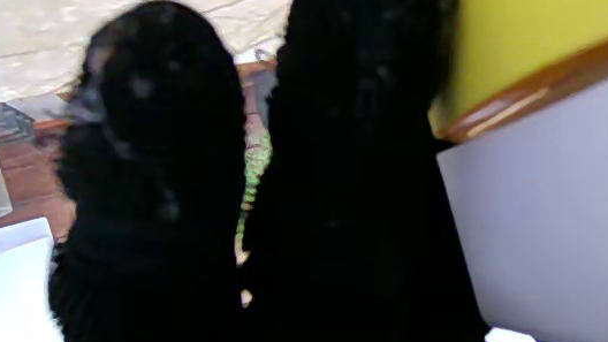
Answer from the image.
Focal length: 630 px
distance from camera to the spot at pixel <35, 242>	44.5 centimeters.
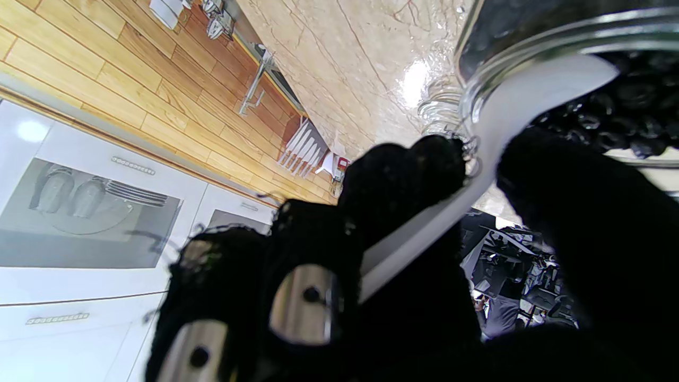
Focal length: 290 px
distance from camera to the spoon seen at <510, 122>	8.9 centimeters.
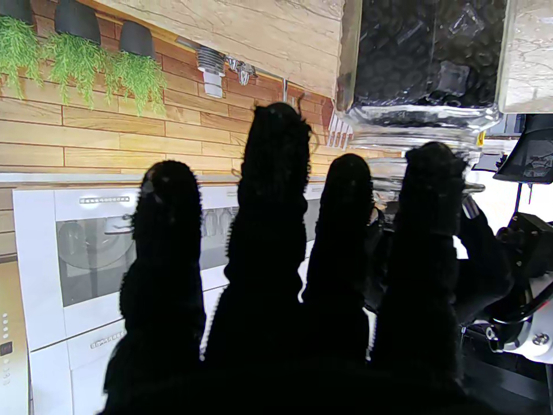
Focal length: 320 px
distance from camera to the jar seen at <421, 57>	18.0 centimeters.
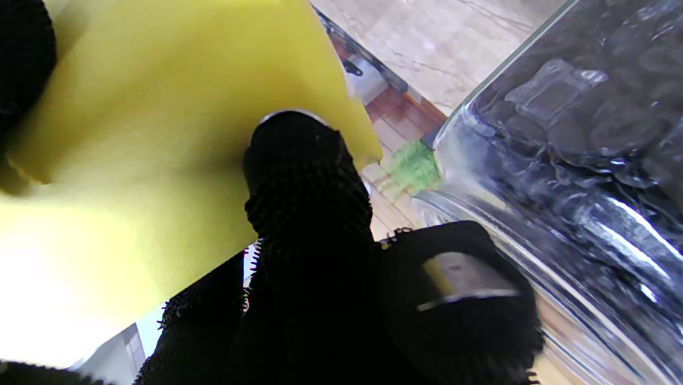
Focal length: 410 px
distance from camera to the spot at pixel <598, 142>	9.6 centimeters.
